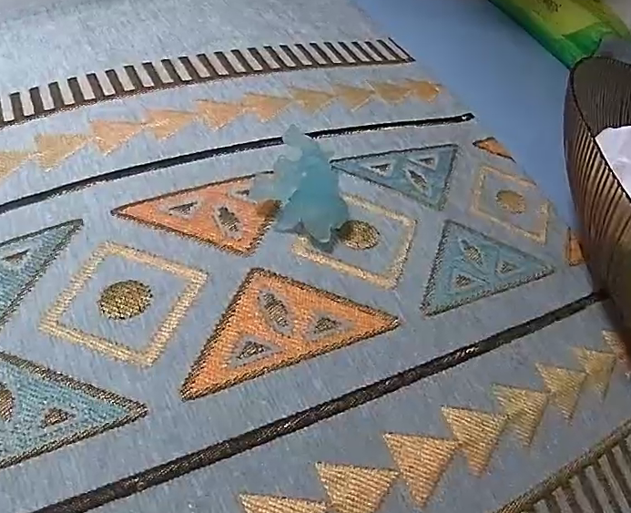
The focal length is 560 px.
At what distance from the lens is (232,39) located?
32.6cm

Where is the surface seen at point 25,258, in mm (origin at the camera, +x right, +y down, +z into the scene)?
(-108, -4, 193)

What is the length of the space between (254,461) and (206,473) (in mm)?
16

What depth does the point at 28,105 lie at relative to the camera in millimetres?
253

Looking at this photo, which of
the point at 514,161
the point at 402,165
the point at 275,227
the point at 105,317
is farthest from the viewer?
the point at 514,161

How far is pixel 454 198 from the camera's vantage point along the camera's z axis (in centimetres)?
27.3

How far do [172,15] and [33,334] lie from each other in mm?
247

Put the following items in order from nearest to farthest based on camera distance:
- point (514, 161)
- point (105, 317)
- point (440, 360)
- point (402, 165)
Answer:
point (105, 317) < point (440, 360) < point (402, 165) < point (514, 161)

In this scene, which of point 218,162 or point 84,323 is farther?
point 218,162

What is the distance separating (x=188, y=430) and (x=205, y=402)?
0.011 metres

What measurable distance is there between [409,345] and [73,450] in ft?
0.411

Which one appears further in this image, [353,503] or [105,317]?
[105,317]

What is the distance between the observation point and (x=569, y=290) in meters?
0.254

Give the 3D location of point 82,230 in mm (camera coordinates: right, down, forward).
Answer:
(-90, -13, 208)

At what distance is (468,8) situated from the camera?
47.9cm

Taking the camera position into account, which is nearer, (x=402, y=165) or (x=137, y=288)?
(x=137, y=288)

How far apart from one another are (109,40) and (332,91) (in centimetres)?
13.3

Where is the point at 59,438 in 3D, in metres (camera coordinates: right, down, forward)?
(-0.079, 0.054, 0.153)

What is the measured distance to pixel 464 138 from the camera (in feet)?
1.026

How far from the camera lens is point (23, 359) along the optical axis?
0.546ft

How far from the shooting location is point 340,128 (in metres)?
0.286

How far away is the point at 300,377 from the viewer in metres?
0.188

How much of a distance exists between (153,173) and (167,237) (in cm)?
3.8
